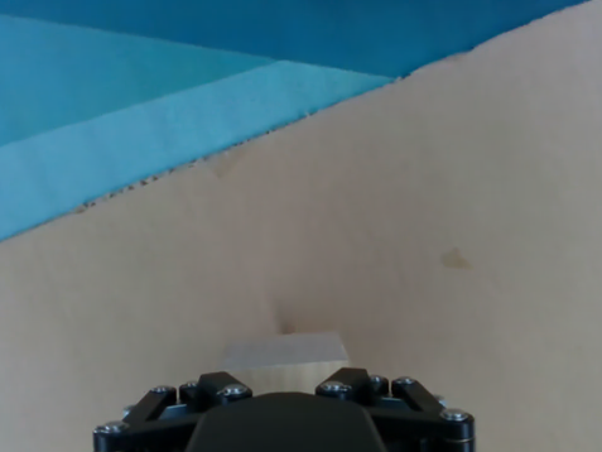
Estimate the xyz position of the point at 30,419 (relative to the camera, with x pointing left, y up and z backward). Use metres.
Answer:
(0.165, -0.119, -0.345)

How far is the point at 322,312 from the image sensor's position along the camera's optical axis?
1.091 feet

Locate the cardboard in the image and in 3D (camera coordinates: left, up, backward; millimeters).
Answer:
(448, 188), at (-83, 21, -324)

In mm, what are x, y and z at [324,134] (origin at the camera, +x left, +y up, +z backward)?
(-14, 52, -324)

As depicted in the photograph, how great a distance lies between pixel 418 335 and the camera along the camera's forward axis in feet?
1.09

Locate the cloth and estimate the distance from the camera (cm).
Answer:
[68,101], 33.0 cm

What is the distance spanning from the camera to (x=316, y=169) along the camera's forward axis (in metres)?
0.33

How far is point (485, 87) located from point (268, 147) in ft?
0.41

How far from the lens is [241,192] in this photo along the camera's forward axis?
328mm

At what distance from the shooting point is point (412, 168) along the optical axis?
1.061 feet

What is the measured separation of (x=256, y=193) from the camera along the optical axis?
328 millimetres

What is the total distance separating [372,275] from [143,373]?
14.9 cm

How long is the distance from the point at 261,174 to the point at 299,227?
37 millimetres

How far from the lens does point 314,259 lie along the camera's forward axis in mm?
330

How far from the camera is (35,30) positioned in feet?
1.07

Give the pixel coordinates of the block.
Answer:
[285,356]

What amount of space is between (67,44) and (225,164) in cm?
11.4
